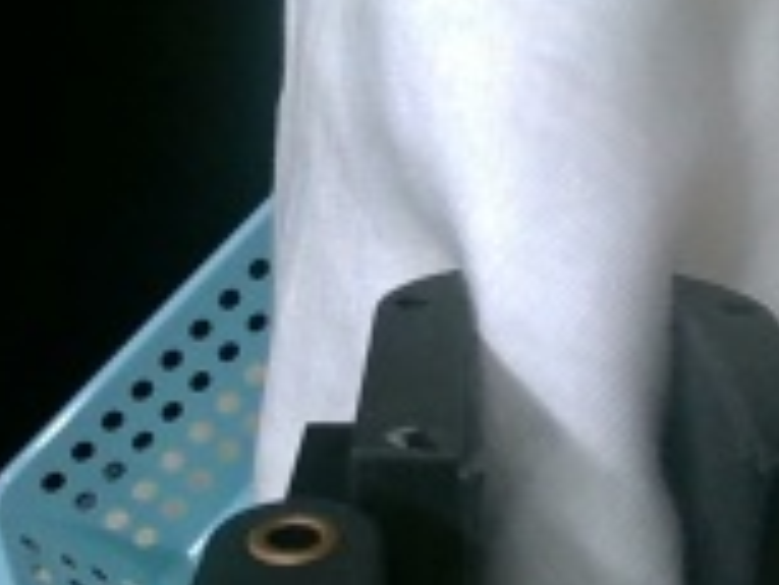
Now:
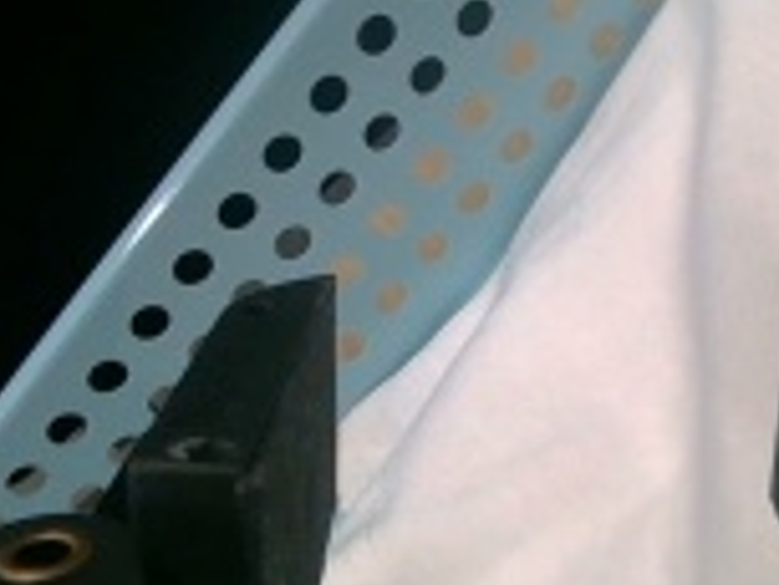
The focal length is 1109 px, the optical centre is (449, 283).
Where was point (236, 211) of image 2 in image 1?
[227, 300]
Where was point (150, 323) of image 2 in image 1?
[168, 362]
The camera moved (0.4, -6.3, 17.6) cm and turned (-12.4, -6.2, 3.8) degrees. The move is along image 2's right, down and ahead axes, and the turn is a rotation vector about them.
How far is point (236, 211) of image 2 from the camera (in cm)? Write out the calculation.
Match in image 1: (227, 300)
Lens distortion: small
Corrected for the turn = (227, 300) rotated by (12.4, 6.2, -3.8) degrees = (341, 69)
Parallax in y = 69 - 211 = -142 px
Pixels from centre = 69 - 283 = -214 px
Depth = (focal length · move down - pixels from centre · move ahead) / parallax = (1109 · (-6.3) - (-214) · 17.6) / (-142) = (-6986.7 - (-3766.4)) / (-142) = -3220.3 / (-142) = 22.7 cm
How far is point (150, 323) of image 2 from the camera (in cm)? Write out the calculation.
Match in image 1: (168, 362)
Lens distortion: small
Corrected for the turn = (168, 362) rotated by (12.4, 6.2, -3.8) degrees = (290, 136)
Parallax in y = 136 - 323 = -187 px
Pixels from centre = 136 - 283 = -147 px
Depth = (focal length · move down - pixels from centre · move ahead) / parallax = (1109 · (-6.3) - (-147) · 17.6) / (-187) = (-6986.7 - (-2587.2)) / (-187) = -4399.5 / (-187) = 23.5 cm
